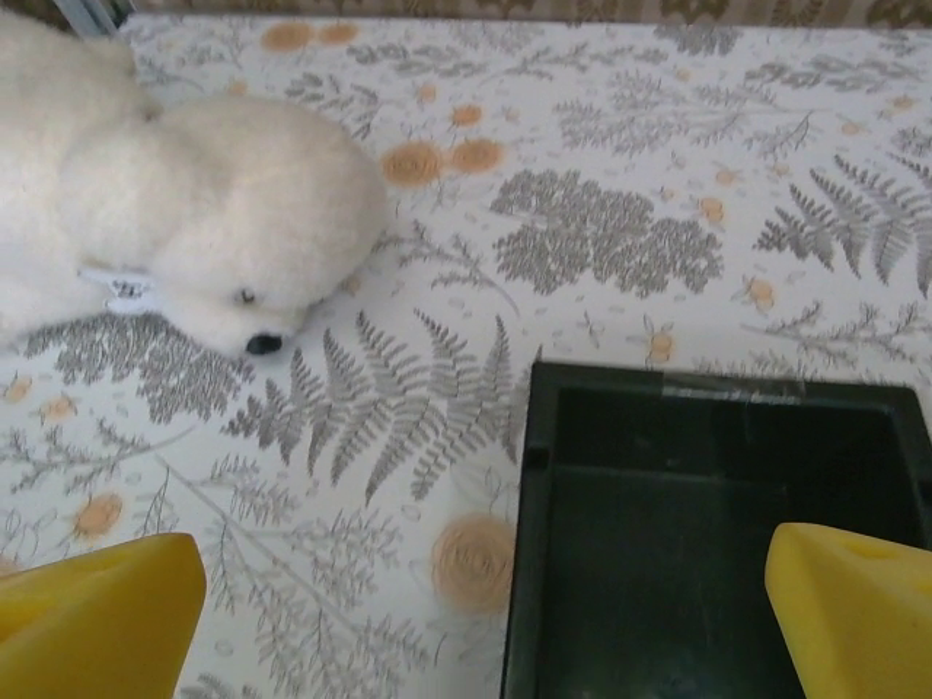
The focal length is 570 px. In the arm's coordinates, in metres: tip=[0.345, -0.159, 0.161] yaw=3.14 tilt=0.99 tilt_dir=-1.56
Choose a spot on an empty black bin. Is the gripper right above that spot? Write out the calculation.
Empty black bin: pixel (714, 539)
Going straight down, the gripper lands at: (493, 632)
Error right in the image ≈ 0.091 m
Error up in the image ≈ 0.031 m
Image right, in the arm's axes = (cos(yaw), sin(yaw)) = (cos(3.14), sin(3.14)) = (-1.000, 0.002)
Image up, in the arm's axes = (-sin(yaw), cos(yaw)) = (-0.002, -1.000)
Move = error right * image right + error up * image up = 0.091 * (-1.000, 0.002) + 0.031 * (-0.002, -1.000) = (-0.091, -0.031) m
Goal = tip + move = (0.345, -0.159) + (-0.091, -0.031) = (0.254, -0.190) m
Distance to move = sqrt((-0.091)^2 + (-0.031)^2) = 0.096 m
Lined up (within 0.02 m)? 0.096 >= 0.02, so no
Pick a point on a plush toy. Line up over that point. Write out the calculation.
Plush toy: pixel (175, 233)
Going straight down, the gripper lands at: (493, 632)
Error right in the image ≈ -0.116 m
Error up in the image ≈ 0.131 m
Image right, in the arm's axes = (cos(yaw), sin(yaw)) = (cos(3.14), sin(3.14)) = (-1.000, 0.002)
Image up, in the arm's axes = (-sin(yaw), cos(yaw)) = (-0.002, -1.000)
Move = error right * image right + error up * image up = -0.116 * (-1.000, 0.002) + 0.131 * (-0.002, -1.000) = (0.116, -0.131) m
Goal = tip + move = (0.345, -0.159) + (0.116, -0.131) = (0.461, -0.290) m
Distance to move = sqrt(0.116^2 + (-0.131)^2) = 0.175 m
Lined up before the move (within 0.02 m)? 0.175 >= 0.02, so no
